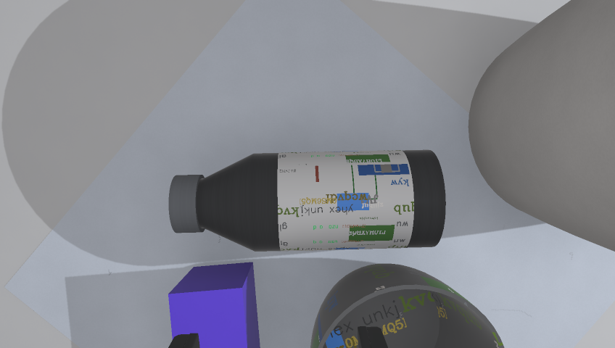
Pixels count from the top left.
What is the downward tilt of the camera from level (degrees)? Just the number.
87
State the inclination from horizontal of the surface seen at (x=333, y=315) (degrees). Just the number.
90
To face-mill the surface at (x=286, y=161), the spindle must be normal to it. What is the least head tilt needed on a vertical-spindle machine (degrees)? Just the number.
57
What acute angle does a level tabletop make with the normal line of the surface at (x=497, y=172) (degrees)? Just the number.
5
